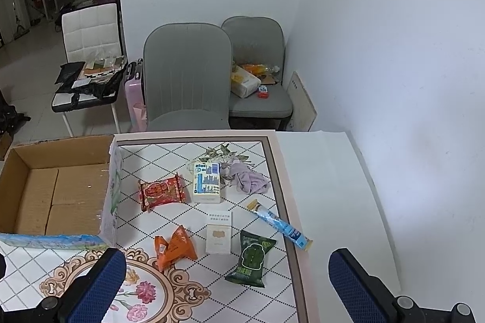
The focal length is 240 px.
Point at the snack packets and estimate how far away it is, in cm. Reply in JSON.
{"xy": [176, 248], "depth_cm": 47.5}
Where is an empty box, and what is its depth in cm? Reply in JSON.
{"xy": [48, 197], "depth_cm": 52.9}
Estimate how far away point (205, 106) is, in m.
1.133
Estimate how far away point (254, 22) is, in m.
1.157
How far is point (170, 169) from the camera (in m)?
0.627
